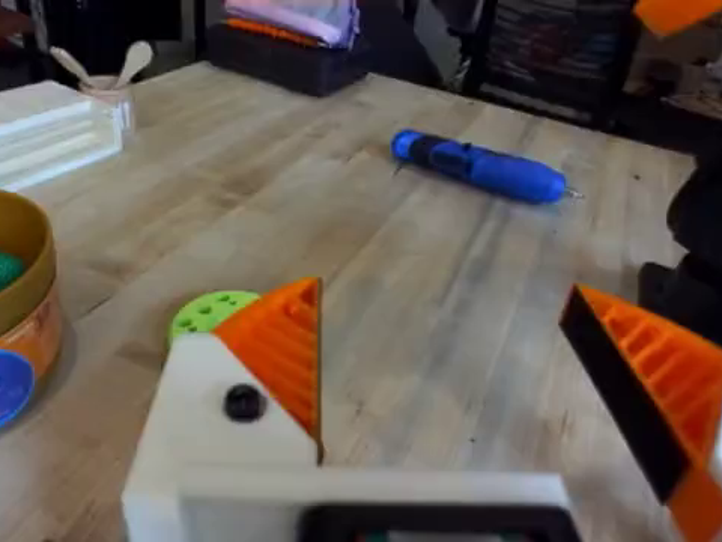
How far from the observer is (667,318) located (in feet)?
1.537

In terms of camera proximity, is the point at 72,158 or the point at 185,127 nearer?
the point at 72,158

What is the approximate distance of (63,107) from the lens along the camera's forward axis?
58.0 cm

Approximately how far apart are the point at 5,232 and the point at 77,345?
90 mm

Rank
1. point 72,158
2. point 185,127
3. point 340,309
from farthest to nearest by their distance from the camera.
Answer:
point 185,127
point 72,158
point 340,309

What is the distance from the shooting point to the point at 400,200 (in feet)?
2.034

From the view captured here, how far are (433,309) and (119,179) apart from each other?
1.184ft

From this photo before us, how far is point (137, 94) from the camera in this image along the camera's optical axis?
30.61 inches

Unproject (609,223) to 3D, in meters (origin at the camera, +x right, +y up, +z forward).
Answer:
(0.280, 0.053, 0.647)

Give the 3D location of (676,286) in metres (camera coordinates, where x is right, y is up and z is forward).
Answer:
(0.250, -0.013, 0.461)

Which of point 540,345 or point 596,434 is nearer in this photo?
point 596,434

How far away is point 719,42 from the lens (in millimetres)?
1620

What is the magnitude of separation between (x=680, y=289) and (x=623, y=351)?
367mm

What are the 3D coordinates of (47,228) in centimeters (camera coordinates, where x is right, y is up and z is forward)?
(-18.2, 2.5, 30.4)

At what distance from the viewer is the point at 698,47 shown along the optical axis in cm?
164.2

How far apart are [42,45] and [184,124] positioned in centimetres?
276.0

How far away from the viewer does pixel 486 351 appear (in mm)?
433

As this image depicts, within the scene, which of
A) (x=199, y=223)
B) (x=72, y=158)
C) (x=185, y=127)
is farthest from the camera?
(x=185, y=127)

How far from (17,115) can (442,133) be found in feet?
1.800

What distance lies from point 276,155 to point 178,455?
61.2 centimetres

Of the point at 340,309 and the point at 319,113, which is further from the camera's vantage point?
the point at 319,113

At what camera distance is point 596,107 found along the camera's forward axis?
1689mm

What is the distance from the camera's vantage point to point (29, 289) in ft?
0.896
